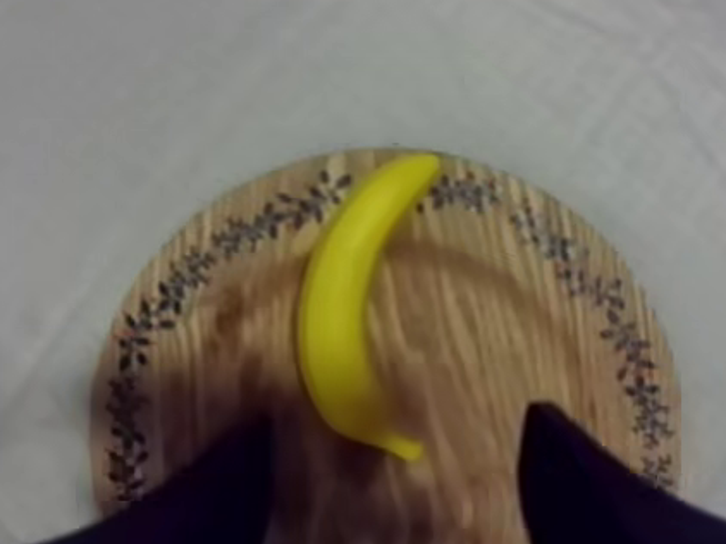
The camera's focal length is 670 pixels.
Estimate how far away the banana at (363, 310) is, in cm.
33.8
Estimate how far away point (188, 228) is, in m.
0.355
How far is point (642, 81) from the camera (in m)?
0.375
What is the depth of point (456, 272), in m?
0.350
